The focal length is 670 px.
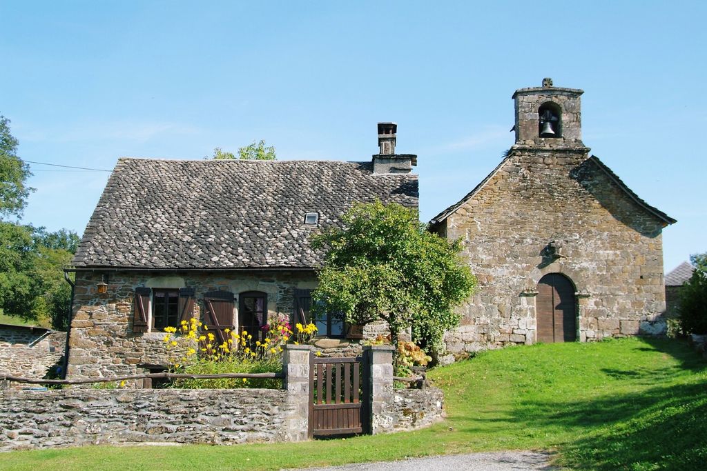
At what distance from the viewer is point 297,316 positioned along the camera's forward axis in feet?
60.6

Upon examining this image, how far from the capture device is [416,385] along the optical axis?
1338cm

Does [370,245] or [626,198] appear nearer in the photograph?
[370,245]

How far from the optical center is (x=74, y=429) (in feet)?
39.1

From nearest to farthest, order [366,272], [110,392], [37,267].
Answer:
1. [110,392]
2. [366,272]
3. [37,267]

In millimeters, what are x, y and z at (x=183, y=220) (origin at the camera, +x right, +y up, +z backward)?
(-5288, 474, -20828)

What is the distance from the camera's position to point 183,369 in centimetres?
1405

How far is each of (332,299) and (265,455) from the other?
487cm

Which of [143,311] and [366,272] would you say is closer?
[366,272]

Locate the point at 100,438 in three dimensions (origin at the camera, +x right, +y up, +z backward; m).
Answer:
(-4.51, -3.62, -11.90)

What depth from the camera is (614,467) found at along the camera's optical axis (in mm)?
8367

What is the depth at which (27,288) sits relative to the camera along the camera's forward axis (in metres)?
39.8

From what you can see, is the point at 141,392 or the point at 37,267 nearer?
the point at 141,392

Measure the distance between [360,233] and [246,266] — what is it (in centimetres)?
429

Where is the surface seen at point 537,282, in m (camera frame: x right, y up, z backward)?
(5.42, -1.38, -19.67)

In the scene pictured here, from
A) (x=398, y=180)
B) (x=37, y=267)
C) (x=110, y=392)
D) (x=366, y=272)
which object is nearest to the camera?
(x=110, y=392)

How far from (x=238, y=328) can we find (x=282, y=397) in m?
6.83

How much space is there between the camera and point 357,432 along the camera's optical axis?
491 inches

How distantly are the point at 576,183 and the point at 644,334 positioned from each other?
4.82 meters

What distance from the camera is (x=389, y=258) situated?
15633 millimetres

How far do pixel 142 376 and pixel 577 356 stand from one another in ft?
36.2

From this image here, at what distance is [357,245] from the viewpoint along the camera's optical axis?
623 inches

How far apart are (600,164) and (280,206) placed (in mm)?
9922
